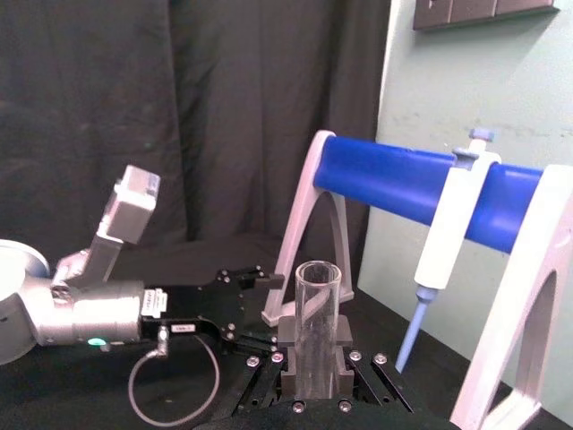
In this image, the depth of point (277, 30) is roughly 74.1cm.
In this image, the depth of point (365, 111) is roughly 88.6cm.
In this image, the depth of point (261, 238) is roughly 85.5cm.
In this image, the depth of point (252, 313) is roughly 55.4cm.
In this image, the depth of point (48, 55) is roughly 57.4cm.
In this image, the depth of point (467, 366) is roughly 47.0cm.
